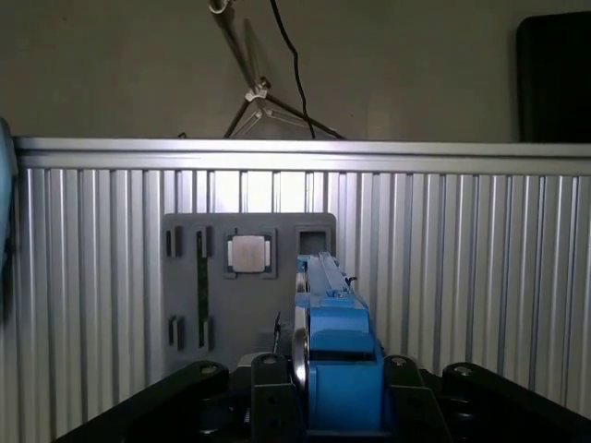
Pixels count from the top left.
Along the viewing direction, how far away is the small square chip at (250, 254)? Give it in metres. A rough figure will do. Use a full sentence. In this image, the depth of the small square chip at (250, 254) is roughly 0.42 m.
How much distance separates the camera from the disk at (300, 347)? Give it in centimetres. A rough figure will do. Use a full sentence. The estimated depth of the disk at (300, 347) from the camera is 12 cm.
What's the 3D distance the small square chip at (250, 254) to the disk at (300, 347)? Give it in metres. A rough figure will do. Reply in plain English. Straight-line distance, the small square chip at (250, 254) to the disk at (300, 347): 0.30 m.
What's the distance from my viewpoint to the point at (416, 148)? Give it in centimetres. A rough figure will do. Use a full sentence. The point at (416, 148) has a depth from the camera of 43 cm.
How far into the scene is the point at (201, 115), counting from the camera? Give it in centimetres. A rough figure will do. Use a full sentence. Measured from the camera, the point at (201, 115) is 123 cm away.
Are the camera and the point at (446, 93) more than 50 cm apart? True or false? True
